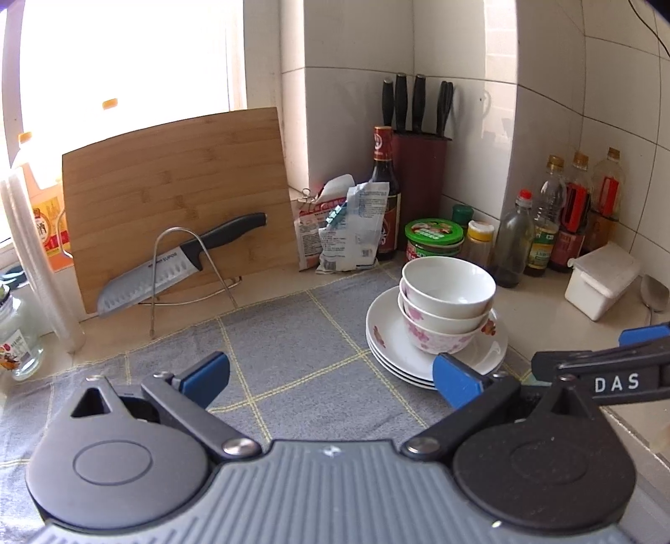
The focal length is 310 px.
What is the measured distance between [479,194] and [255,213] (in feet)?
1.313

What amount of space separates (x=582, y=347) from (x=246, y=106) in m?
0.723

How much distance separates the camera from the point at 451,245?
0.480m

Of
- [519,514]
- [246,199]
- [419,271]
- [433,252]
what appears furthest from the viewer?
[433,252]

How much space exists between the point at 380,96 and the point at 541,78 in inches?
12.71

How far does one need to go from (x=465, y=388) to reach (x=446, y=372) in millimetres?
22

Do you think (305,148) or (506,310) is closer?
(506,310)

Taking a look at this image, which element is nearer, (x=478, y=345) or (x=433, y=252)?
(x=478, y=345)

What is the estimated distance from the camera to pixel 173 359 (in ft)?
1.223

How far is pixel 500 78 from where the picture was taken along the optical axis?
1.256 feet

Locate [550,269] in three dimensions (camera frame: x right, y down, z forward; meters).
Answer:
(0.472, -0.024, 0.556)

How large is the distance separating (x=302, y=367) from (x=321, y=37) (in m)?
0.537

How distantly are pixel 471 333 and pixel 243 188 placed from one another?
36.0cm

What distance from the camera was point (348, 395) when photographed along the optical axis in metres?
0.334

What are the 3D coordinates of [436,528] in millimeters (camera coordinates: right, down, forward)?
(16, 37, 34)

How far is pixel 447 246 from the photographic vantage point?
18.83 inches

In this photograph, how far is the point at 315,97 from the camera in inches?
18.96

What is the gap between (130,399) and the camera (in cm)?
7.7

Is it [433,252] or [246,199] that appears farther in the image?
[433,252]

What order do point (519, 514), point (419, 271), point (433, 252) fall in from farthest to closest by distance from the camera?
1. point (433, 252)
2. point (419, 271)
3. point (519, 514)

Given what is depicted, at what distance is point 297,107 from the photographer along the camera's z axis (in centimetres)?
50.9

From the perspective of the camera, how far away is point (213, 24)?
454 mm

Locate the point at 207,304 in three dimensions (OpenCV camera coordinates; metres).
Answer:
(-0.199, 0.039, 0.472)
